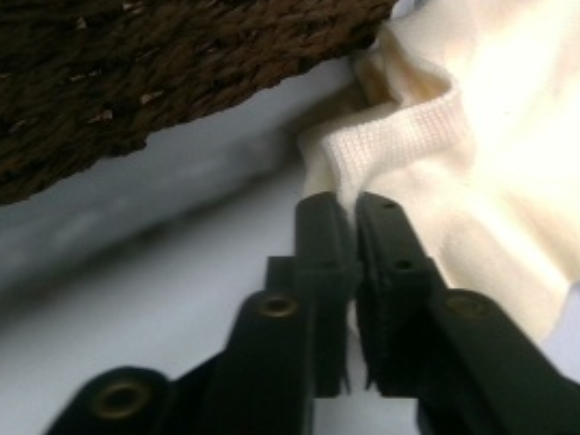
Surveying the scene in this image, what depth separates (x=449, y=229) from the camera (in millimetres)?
102

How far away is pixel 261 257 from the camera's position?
11.9 cm

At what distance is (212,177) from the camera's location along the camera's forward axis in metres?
0.122

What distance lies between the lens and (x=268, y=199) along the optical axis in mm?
124

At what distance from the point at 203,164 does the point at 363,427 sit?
7.6cm

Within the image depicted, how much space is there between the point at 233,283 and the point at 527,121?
83mm

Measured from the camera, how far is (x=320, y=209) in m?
0.088

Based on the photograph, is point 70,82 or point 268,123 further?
point 268,123

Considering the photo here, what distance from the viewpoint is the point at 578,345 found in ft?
0.428

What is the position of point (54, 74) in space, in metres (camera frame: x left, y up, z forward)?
(0.042, 0.026, 0.083)

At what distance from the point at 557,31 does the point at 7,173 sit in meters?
0.133

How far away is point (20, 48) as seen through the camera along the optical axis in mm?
74

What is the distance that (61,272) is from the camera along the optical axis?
0.108 m

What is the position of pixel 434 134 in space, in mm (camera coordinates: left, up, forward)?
(-30, 17, 96)

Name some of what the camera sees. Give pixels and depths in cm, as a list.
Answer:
- basket wall [61, 63]: 8.2 cm
- sock [542, 119]: 11.8 cm

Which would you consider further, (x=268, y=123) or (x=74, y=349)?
(x=268, y=123)

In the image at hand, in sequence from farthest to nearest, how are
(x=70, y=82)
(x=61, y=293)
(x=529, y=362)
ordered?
(x=61, y=293)
(x=70, y=82)
(x=529, y=362)

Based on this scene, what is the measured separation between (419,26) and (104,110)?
74mm
